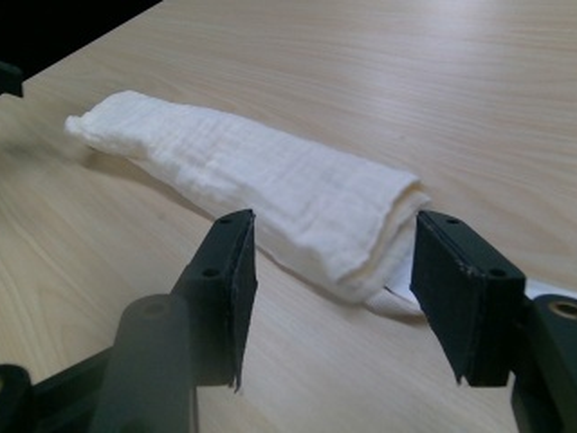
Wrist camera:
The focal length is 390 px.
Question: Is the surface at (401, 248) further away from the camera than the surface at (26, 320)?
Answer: no

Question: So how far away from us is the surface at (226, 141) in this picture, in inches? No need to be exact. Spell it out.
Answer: ten inches

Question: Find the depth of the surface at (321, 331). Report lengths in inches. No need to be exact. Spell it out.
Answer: seven inches

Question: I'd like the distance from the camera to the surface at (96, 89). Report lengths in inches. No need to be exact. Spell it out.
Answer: seventeen inches

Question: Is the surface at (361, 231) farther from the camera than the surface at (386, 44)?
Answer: no

